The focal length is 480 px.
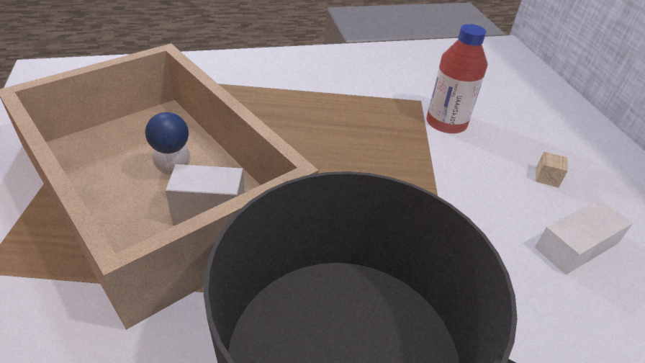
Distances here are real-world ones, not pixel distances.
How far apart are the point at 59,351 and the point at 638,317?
0.501m

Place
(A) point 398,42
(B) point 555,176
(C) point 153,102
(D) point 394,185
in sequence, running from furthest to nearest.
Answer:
(A) point 398,42 → (C) point 153,102 → (B) point 555,176 → (D) point 394,185

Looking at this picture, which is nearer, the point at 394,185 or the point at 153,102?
the point at 394,185

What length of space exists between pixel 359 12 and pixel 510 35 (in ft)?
3.358

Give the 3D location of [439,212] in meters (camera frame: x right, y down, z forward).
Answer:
(0.091, 0.024, 0.372)

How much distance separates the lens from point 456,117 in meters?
0.612

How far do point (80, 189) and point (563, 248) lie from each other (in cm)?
49.5

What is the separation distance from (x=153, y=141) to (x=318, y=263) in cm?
20.3

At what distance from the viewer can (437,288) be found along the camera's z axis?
0.410 metres

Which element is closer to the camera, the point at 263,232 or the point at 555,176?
the point at 263,232

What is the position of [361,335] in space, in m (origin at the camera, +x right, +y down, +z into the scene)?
(0.033, 0.129, 0.401)

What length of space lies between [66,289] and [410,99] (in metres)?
0.490

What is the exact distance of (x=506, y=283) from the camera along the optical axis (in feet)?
1.028

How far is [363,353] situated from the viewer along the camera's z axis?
1.275 ft

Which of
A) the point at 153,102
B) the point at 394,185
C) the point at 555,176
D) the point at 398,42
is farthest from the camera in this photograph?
the point at 398,42

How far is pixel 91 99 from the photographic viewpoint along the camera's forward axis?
566 mm

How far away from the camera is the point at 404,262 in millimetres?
428

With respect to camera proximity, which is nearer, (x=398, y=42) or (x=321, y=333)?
(x=321, y=333)

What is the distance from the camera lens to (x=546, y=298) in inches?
17.52

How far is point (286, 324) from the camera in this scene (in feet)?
1.324

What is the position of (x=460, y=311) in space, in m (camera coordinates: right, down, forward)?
(0.111, 0.105, 0.385)

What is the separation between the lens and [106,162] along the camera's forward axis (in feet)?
1.777

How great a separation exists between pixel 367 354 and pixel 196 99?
1.184ft
